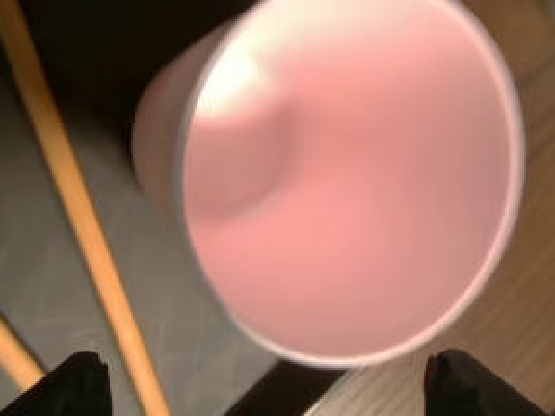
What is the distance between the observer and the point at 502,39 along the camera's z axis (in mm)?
238

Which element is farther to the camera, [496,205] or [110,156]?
[110,156]

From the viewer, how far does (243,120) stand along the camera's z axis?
19.1 centimetres

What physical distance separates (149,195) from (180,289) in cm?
3.6

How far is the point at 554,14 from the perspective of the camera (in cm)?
24.3

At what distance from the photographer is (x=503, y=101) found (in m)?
0.13

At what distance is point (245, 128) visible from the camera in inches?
7.54

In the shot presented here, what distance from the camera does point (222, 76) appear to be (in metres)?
0.19

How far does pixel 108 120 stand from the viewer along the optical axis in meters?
0.18

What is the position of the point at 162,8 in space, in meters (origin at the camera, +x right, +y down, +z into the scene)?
(-0.034, -0.058, 0.179)

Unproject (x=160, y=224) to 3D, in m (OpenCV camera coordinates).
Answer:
(-0.036, 0.005, 0.192)

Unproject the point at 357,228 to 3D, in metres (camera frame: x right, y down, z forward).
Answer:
(0.020, 0.005, 0.160)

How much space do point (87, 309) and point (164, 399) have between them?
0.132 feet

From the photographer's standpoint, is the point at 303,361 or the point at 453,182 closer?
the point at 303,361

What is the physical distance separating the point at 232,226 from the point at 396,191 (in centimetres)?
5.7

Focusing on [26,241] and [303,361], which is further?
[26,241]

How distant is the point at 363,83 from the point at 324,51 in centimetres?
1.3

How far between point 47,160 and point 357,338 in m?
0.10

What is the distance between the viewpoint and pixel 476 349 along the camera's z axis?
26.0cm

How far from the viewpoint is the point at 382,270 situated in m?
0.14

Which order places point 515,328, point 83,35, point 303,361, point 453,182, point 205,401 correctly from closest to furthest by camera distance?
1. point 303,361
2. point 453,182
3. point 83,35
4. point 205,401
5. point 515,328

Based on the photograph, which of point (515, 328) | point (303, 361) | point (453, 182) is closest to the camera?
point (303, 361)

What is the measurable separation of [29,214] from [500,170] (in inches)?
4.89
